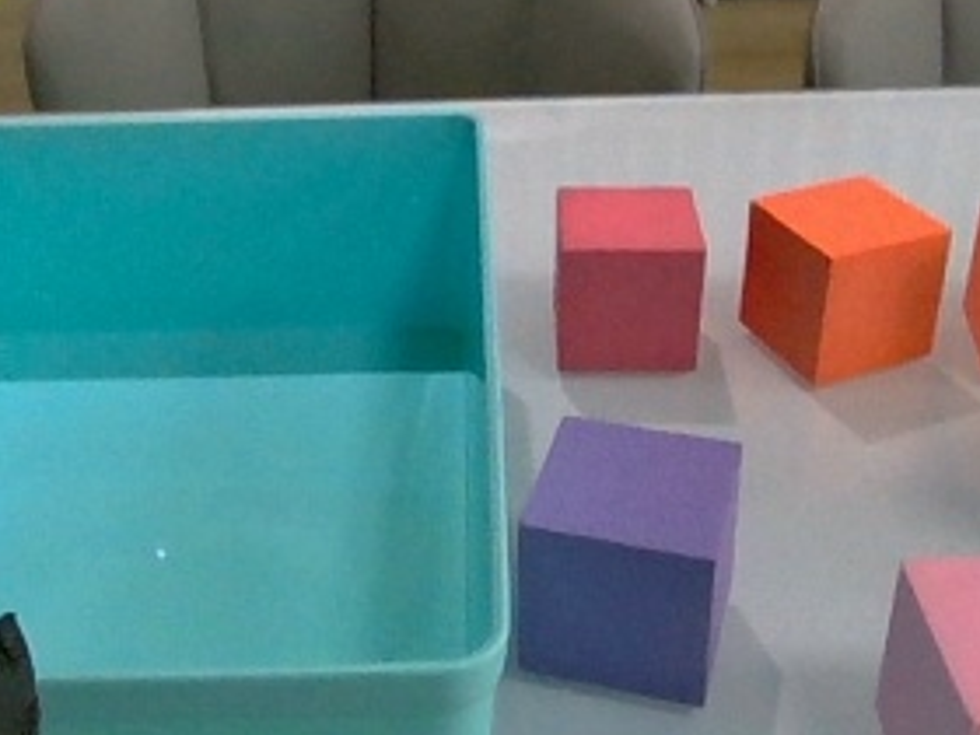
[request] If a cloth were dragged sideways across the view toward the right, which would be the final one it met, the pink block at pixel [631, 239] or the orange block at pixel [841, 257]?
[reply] The orange block
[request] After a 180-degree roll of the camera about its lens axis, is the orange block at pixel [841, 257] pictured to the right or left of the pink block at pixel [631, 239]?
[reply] Left
